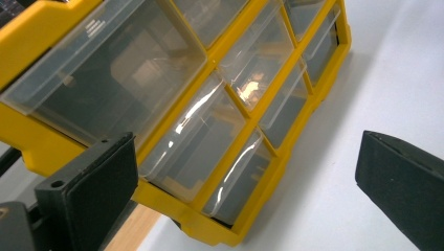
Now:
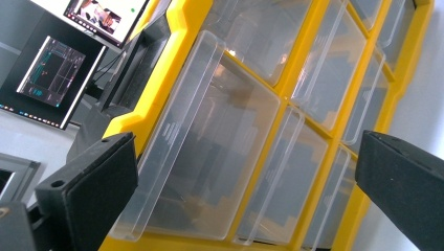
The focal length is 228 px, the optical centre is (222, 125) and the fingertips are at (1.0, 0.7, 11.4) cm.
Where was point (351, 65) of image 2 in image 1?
[279, 65]
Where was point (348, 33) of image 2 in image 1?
[283, 42]
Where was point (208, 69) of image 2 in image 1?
out of view
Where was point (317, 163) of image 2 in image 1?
[232, 138]
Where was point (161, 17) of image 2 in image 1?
out of view
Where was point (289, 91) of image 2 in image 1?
[218, 57]
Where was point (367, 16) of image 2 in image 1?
[298, 32]
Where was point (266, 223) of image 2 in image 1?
[173, 183]
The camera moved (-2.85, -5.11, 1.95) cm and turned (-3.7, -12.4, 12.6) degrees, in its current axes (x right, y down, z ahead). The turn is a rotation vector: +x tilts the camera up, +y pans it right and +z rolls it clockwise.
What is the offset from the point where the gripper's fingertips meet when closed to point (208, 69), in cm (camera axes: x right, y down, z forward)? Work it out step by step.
In image 1: out of view, so can't triangulate
Depth by eye ~ 12.6 cm
Right of the camera = (x - centre x) * depth / focal length = (208 - 222) * 12.6 / 228 = -0.8 cm
Down from the camera = (y - centre y) * depth / focal length = (69 - 125) * 12.6 / 228 = -3.1 cm
From the fingertips = (right, down, depth) - fingertips = (-0.8, -3.1, 12.6) - (1.0, 0.7, 11.4) = (-1.8, -3.8, 1.2) cm
Between the fingers? no
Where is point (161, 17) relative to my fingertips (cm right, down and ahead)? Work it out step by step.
In image 1: out of view, so can't triangulate
Depth by eye ~ 13.6 cm
Right of the camera = (x - centre x) * depth / focal length = (161 - 222) * 13.6 / 228 = -3.6 cm
Down from the camera = (y - centre y) * depth / focal length = (17 - 125) * 13.6 / 228 = -6.4 cm
From the fingertips = (right, down, depth) - fingertips = (-3.6, -6.4, 13.6) - (1.0, 0.7, 11.4) = (-4.6, -7.1, 2.2) cm
Between the fingers? no
